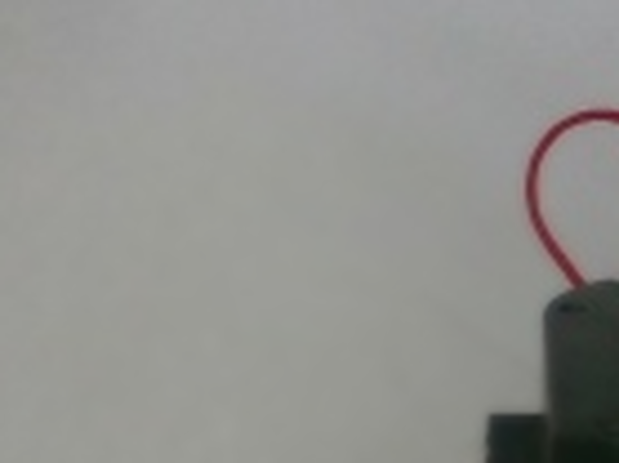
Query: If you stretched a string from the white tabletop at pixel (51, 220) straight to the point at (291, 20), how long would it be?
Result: approximately 63mm
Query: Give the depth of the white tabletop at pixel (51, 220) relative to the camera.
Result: approximately 210mm
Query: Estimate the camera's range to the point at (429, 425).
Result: approximately 160mm
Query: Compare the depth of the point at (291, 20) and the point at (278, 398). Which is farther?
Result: the point at (291, 20)
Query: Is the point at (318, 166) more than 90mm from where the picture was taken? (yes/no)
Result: yes
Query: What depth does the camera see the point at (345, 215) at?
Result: approximately 186mm
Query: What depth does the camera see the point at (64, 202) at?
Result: approximately 211mm
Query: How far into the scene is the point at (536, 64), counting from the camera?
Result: approximately 188mm
